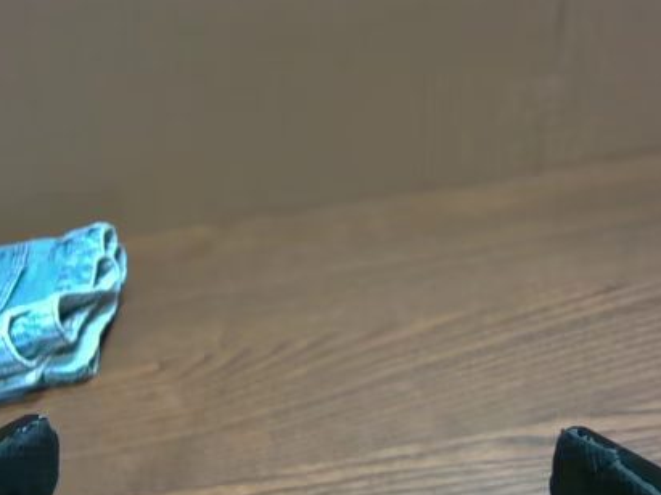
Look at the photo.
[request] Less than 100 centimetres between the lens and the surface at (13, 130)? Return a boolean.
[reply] True
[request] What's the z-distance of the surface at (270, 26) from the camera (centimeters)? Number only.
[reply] 52.1
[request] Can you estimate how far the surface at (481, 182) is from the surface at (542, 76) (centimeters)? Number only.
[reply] 13.3
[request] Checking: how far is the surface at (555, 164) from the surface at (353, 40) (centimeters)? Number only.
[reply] 29.7
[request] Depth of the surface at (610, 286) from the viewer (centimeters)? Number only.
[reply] 42.5
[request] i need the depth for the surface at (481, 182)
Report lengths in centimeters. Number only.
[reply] 64.0
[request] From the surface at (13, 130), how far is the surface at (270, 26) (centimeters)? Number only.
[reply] 28.6
